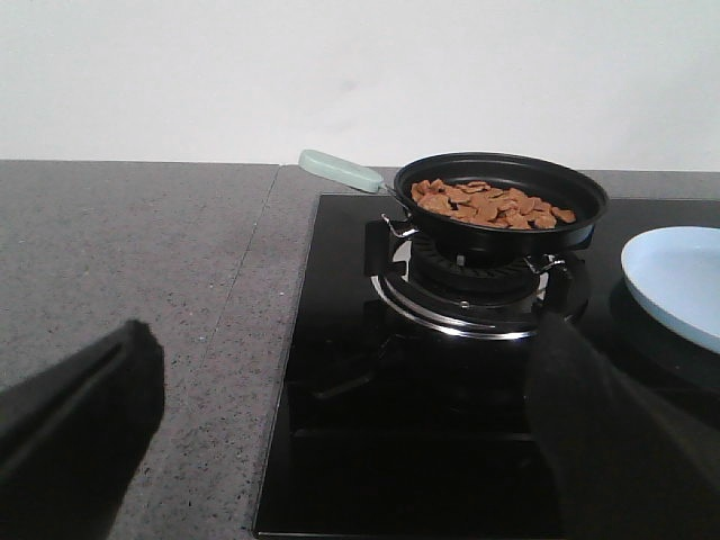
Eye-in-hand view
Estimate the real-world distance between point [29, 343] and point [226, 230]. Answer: Around 20.8 cm.
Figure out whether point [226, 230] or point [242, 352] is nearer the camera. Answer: Point [242, 352] is in front.
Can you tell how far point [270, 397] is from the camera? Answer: 36.2 cm or so.
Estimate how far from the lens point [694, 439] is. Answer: That's 7.0 cm.
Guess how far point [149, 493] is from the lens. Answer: 30.0 cm or so.
